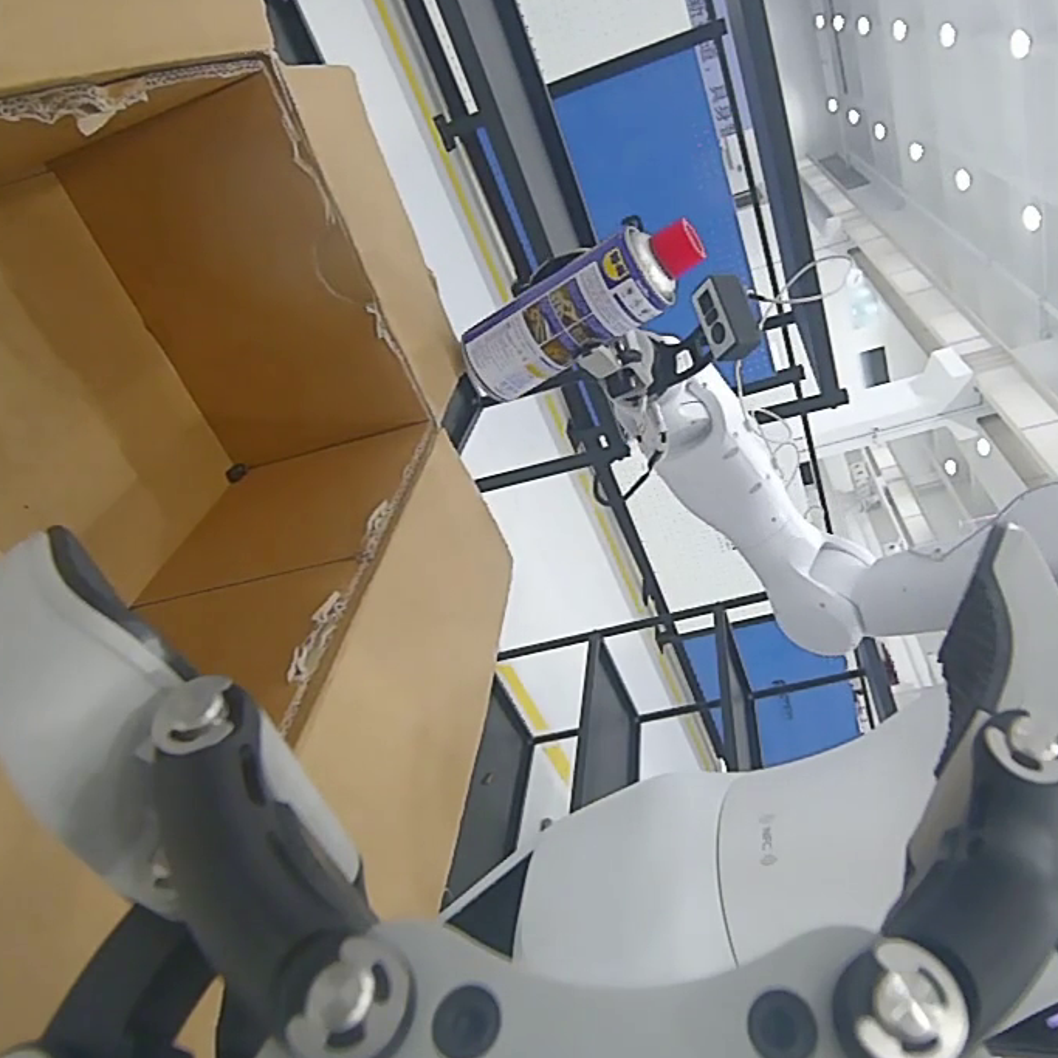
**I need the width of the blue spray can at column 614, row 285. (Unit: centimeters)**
6.3 centimeters

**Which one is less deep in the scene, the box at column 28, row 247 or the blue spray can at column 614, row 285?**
The box

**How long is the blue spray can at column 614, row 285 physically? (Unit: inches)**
7.8 inches

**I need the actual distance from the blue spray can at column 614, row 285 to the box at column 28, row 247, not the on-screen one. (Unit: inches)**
13.8 inches

